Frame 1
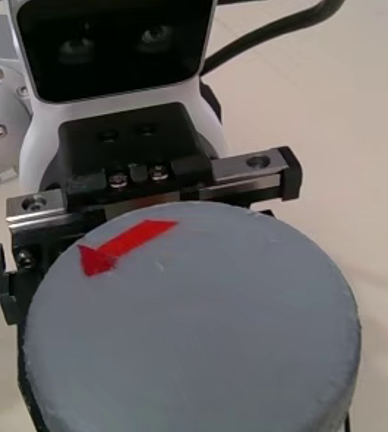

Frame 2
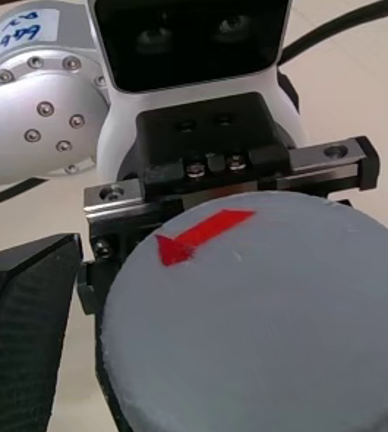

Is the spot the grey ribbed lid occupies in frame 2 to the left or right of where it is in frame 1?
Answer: right
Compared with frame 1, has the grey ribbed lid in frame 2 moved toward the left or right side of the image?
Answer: right
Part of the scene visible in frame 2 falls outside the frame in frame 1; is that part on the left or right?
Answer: left
